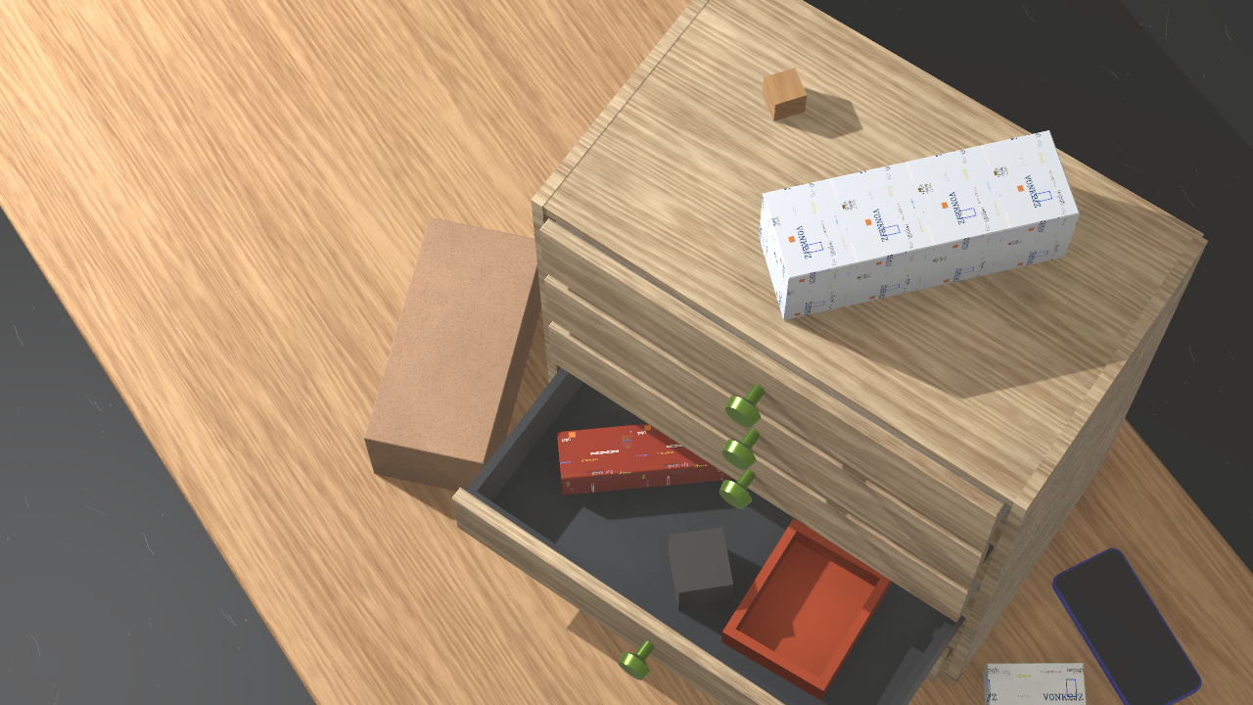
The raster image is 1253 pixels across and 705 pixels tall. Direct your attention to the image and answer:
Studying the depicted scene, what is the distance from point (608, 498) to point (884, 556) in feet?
0.894

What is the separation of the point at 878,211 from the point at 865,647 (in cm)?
45.7

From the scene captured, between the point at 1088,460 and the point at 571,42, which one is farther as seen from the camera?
the point at 571,42

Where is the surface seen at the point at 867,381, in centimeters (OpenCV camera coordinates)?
(17.4, 2.1, 173.0)

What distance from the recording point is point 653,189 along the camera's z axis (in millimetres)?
1796

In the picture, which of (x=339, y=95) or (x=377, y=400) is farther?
(x=339, y=95)

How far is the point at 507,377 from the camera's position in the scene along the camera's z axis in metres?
2.124

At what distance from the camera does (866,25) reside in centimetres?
337.4

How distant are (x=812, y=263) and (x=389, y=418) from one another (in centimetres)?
55.0

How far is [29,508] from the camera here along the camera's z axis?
10.140ft

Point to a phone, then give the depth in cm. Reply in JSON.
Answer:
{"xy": [1126, 631], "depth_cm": 210.2}

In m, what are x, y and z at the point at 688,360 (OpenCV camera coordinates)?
(0.047, 0.006, 1.824)

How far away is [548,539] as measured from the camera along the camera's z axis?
2.046 m

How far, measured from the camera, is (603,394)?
2005 mm

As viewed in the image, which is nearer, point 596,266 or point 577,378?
point 596,266

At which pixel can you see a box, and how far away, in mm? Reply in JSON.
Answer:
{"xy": [916, 224], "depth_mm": 1703}

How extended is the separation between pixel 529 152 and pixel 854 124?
56.3cm

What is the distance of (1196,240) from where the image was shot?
177.4 cm

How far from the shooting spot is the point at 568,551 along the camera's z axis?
2.041 meters
